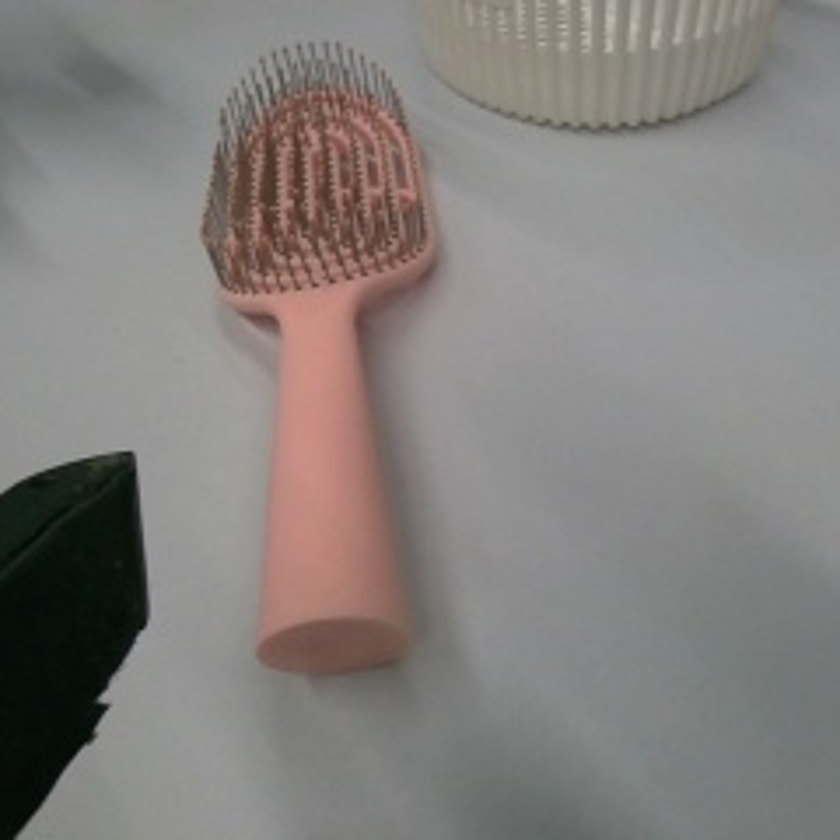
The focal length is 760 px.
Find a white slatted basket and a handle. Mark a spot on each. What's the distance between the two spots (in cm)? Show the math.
White slatted basket: at (568, 61), depth ≈ 26.3 cm
Handle: at (337, 628), depth ≈ 14.3 cm
Gap across the image ≈ 17.6 cm
Depth gap = 26.3 − 14.3 = 12.0 cm
Straight-line distance = √(gap across the image² + depth gap²) = √(17.6² + 12.0²) = 21.3 cm
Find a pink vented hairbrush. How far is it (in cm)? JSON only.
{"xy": [316, 229], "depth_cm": 24.1}
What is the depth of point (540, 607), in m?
0.17
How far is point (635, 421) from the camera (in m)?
0.20
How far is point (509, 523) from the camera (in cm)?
18.2
